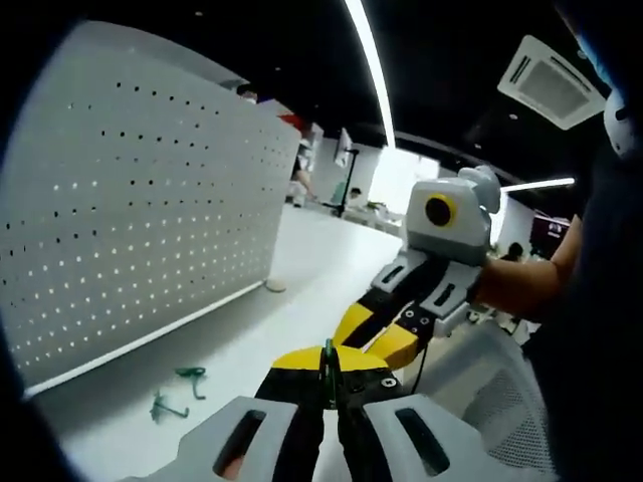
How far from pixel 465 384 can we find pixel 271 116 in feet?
1.759

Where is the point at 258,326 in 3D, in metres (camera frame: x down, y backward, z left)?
(0.146, -0.355, 0.120)

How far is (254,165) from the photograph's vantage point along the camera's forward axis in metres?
0.343

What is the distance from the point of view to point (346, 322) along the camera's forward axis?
0.481ft

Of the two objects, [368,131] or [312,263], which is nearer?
[312,263]

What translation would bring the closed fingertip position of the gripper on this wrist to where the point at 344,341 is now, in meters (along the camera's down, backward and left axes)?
(0.014, -0.009, -0.016)

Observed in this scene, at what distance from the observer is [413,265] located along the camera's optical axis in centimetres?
17.5

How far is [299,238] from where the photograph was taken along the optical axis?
991 millimetres

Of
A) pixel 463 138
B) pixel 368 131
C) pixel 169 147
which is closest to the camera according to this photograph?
pixel 169 147

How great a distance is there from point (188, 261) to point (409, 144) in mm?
5692

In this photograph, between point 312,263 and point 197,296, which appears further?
point 312,263

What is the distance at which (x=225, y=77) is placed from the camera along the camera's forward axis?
6.904 feet

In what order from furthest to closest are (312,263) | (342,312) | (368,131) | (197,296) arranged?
1. (368,131)
2. (312,263)
3. (342,312)
4. (197,296)

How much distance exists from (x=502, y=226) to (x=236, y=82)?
19.759ft

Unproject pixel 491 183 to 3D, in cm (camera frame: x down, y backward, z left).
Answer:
(-5.2, -12.9, -13.6)

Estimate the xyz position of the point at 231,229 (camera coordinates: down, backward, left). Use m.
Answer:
(-0.030, -0.347, 0.163)

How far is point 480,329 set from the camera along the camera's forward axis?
9.28 inches

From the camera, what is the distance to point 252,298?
434 millimetres

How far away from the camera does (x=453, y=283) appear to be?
0.453 ft

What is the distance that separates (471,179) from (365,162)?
5.733 metres

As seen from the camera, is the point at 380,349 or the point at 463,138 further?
the point at 463,138

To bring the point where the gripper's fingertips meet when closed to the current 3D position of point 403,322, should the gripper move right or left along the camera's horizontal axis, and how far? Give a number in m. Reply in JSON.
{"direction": "right", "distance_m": 0.052}

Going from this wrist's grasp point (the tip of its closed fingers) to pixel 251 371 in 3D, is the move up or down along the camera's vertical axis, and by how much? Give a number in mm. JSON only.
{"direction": "down", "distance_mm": 128}

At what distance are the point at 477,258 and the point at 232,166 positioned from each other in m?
0.339

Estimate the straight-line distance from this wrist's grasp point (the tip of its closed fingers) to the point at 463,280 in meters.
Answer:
0.111

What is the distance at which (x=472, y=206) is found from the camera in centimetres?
12.8

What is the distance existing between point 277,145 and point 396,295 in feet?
1.160
